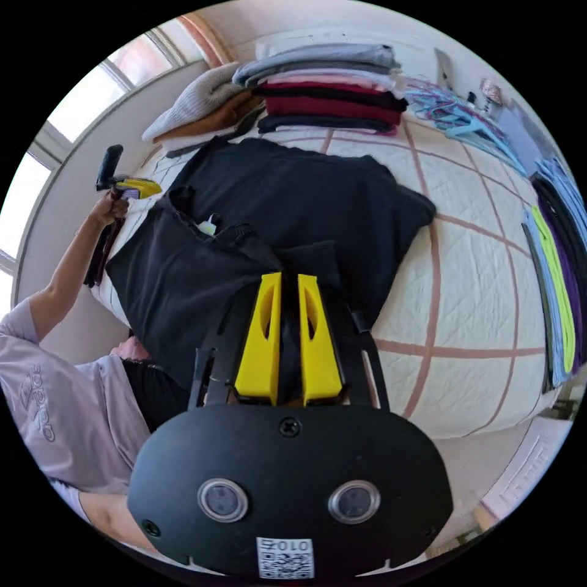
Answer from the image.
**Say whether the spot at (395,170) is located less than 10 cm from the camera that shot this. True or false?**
false

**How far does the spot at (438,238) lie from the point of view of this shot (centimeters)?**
19.4

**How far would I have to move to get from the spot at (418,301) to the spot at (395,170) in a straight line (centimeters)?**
25.2

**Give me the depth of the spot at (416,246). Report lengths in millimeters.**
200

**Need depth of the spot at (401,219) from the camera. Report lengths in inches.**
7.4

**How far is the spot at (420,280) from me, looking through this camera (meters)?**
0.191

